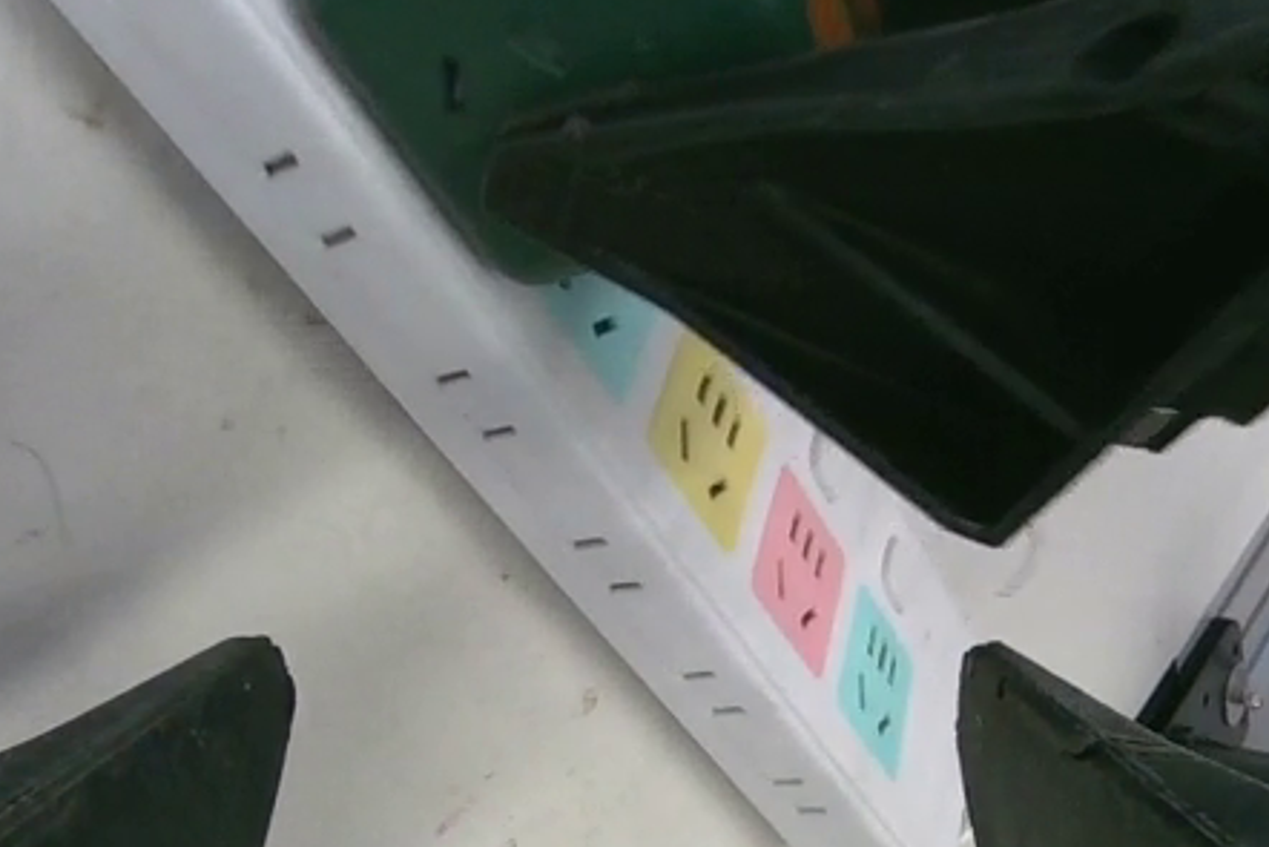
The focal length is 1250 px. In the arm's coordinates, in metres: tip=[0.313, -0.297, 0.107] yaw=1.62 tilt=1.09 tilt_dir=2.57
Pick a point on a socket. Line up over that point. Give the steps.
Socket: at (704, 420)
Spot straight below the gripper: (232, 590)
Gap right in the picture: about 0.074 m
Gap up in the picture: about 0.029 m
Picture right, in the arm's axes = (cos(yaw), sin(yaw)) = (cos(1.62), sin(1.62)) = (-0.049, 0.999)
Picture up, in the arm's axes = (-sin(yaw), cos(yaw)) = (-0.999, -0.049)
Move = gap right * picture right + gap up * picture up = 0.074 * (-0.049, 0.999) + 0.029 * (-0.999, -0.049) = (-0.033, 0.073) m
Target = tip + move = (0.313, -0.297) + (-0.033, 0.073) = (0.280, -0.224) m
Distance to move = sqrt((-0.033)^2 + 0.073^2) = 0.080 m
Lined up before moving (within 0.02 m)? 0.080 >= 0.02, so no
